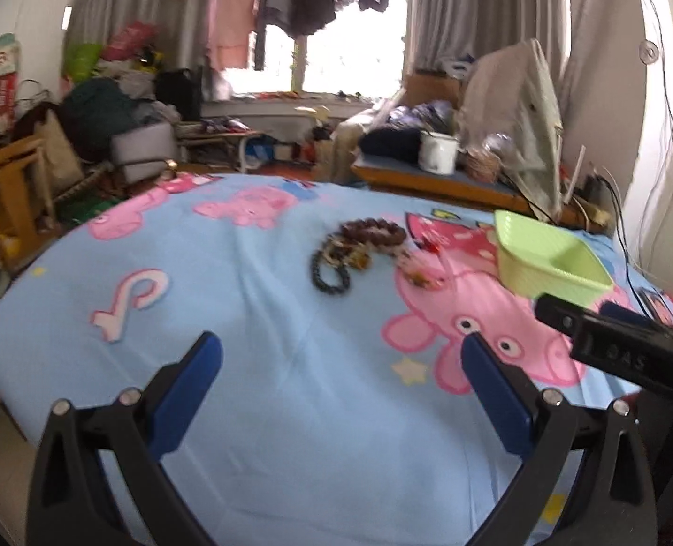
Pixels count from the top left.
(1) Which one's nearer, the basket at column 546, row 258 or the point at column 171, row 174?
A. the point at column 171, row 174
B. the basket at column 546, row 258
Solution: B.
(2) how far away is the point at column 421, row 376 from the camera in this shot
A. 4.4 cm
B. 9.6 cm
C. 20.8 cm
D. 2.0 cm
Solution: C.
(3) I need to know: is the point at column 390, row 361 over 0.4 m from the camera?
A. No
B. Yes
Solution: A.
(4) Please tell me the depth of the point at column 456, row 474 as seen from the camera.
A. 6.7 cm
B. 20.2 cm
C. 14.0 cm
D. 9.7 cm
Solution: C.
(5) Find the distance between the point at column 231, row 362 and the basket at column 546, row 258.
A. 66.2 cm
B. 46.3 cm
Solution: B.
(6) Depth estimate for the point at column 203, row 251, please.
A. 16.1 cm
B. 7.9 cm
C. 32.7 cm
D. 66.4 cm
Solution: C.
